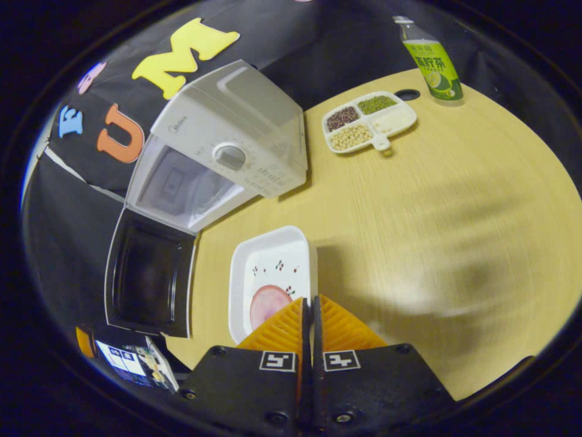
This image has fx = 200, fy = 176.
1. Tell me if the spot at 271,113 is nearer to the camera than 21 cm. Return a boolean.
false
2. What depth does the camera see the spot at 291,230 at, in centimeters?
about 18.2 cm
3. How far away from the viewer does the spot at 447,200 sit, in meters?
about 0.159 m
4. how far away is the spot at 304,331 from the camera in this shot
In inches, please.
about 3.7 in
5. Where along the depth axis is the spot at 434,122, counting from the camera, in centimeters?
about 19.5 cm
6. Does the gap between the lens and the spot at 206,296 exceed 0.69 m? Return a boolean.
false
